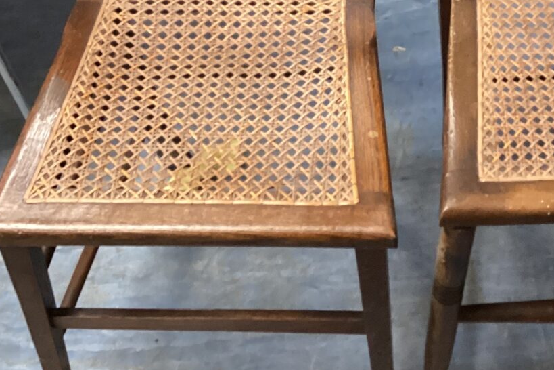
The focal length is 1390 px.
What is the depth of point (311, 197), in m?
1.44
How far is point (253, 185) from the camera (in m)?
1.45
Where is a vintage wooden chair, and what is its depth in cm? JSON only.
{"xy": [157, 25], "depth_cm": 159.9}
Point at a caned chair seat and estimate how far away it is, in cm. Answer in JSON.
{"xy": [205, 117], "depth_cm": 151.5}
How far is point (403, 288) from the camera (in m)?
1.84
